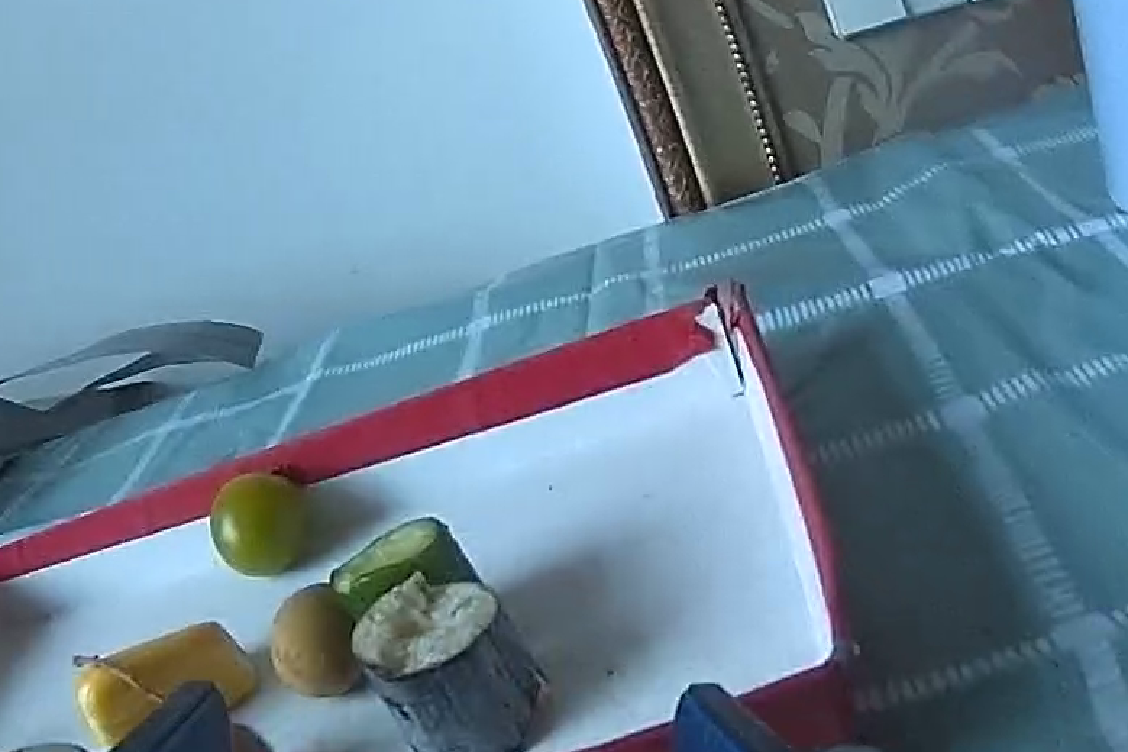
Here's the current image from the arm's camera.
(1) Which one, the green round fruit located at (x=255, y=523) or the dark-skinned sugarcane stub located at (x=455, y=686), is not the rightmost of the two?
Solution: the green round fruit
(2) If the image's left-right axis were reversed, which side of the dark-skinned sugarcane stub located at (x=455, y=686) would the green round fruit located at (x=255, y=523) be on: right or left?
Solution: right
(3) Pulled directly away from the camera, would the dark-skinned sugarcane stub located at (x=455, y=686) lead the way ahead of the green round fruit located at (x=255, y=523)?
Solution: no
(4) Judging sizes from this photo as if everything were the same distance away, would you overestimate or underestimate the size of the green round fruit located at (x=255, y=523) relative to the dark-skinned sugarcane stub located at (x=455, y=686)?
Solution: underestimate
